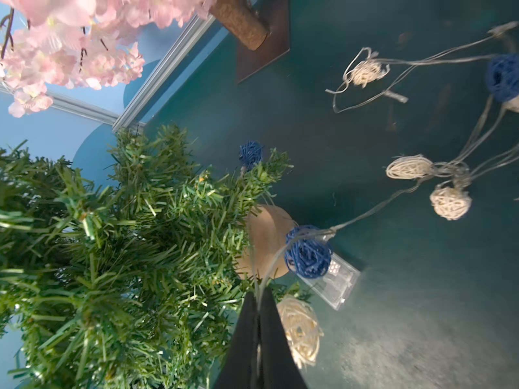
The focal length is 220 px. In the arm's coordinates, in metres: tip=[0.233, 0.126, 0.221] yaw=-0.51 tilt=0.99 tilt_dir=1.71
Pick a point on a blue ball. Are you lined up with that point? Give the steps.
Blue ball: pixel (506, 72)
Going straight down, the gripper lands at: (388, 272)
Error right in the image ≈ 0.122 m
Error up in the image ≈ 0.168 m
Image right, in the arm's axes = (cos(yaw), sin(yaw)) = (cos(-0.51), sin(-0.51)) = (0.873, -0.488)
Image up, in the arm's axes = (-sin(yaw), cos(yaw)) = (0.488, 0.873)
Move = error right × image right + error up × image up = 0.122 × (0.873, -0.488) + 0.168 × (0.488, 0.873) = (0.188, 0.087) m
Target = tip + move = (0.233, 0.126) + (0.188, 0.087) = (0.421, 0.213) m
Length of the move = √(0.188² + 0.087²) = 0.207 m
Lined up (within 0.02 m)? 0.207 ≥ 0.02, so no
